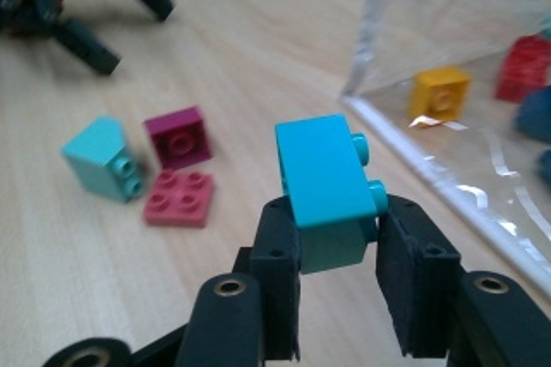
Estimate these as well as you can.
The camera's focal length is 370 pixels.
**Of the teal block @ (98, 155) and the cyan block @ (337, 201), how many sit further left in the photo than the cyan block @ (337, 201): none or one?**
One.

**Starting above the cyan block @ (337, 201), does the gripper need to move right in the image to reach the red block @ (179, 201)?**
No.

